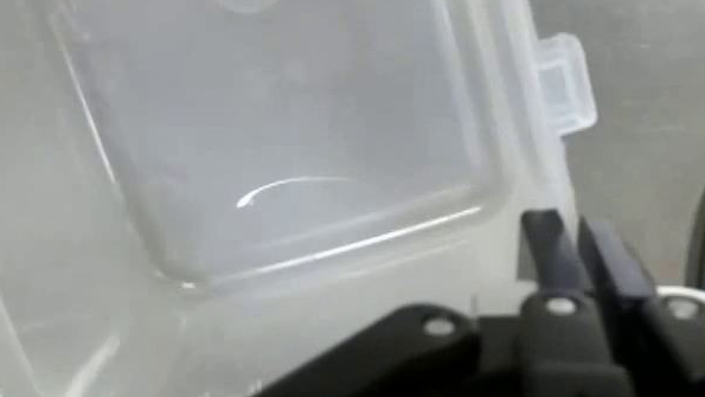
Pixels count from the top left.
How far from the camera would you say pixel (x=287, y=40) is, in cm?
23.8
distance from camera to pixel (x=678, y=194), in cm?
24.3
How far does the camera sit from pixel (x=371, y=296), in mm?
255
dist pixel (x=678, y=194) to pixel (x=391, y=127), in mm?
84
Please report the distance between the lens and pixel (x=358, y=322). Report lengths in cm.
25.5
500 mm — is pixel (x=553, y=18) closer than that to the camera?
Yes
